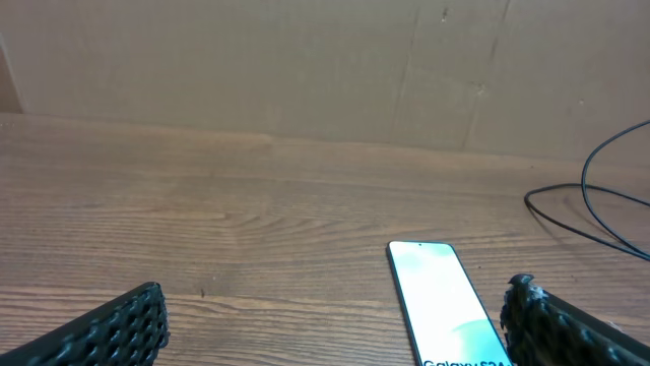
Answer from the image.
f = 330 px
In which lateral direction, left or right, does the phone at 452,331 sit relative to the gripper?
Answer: right
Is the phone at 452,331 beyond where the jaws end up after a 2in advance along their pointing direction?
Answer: yes
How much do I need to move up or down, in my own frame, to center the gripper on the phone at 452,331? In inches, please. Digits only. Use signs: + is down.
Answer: 6.4
